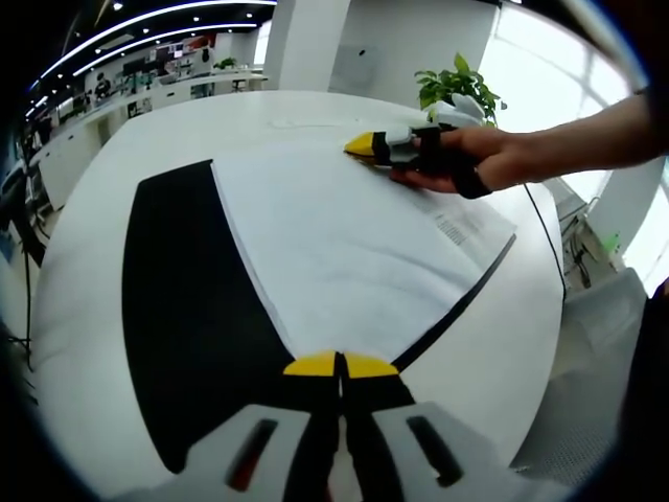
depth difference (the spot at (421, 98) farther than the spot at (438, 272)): 55 centimetres
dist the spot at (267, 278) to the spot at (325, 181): 14 centimetres
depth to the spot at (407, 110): 107 centimetres
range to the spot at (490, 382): 12 centimetres
